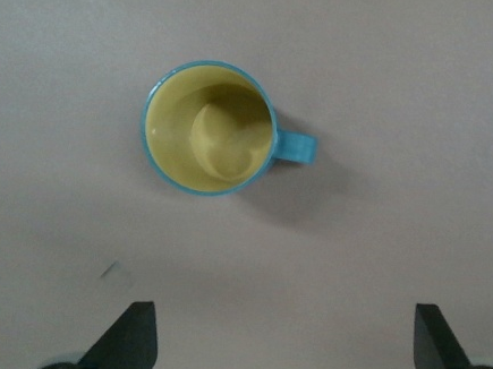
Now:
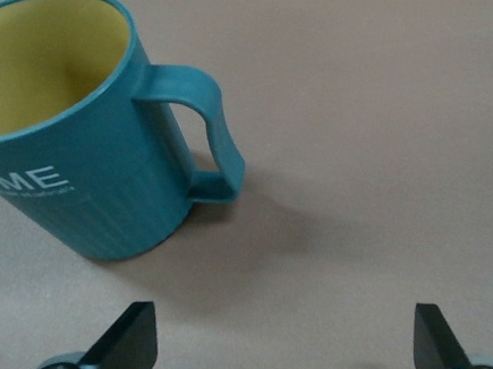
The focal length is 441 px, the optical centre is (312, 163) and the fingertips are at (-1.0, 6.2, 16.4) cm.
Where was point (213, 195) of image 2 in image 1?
[291, 159]
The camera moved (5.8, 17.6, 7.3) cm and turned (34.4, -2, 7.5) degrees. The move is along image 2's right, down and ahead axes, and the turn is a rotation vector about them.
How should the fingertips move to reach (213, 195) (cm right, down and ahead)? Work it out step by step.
Match in image 1: (291, 159)
Lens distortion: small
With the camera's turn undone = (291, 159) rotated by (-34.4, 2, -7.5) degrees = (324, 461)
Parallax in y = 461 - 195 = 266 px
Pixels from centre = 461 - 163 = 298 px
Depth = (focal length · move down - pixels from centre · move ahead) / parallax = (441 · 17.6 - 298 · 7.3) / 266 = (7761.6 - 2175.4) / 266 = 5586.2 / 266 = 21.0 cm
Right of the camera = (x - centre x) · depth / focal length = (213 - 312) · 21.0 / 441 = -4.7 cm
Down from the camera = (y - centre y) · depth / focal length = (195 - 163) · 21.0 / 441 = 1.5 cm
From the fingertips = (right, down, depth) - fingertips = (-4.7, 1.5, 21.0) - (-1.0, 6.2, 16.4) = (-3.7, -4.7, 4.6) cm
Is that point where the fingertips would close? no
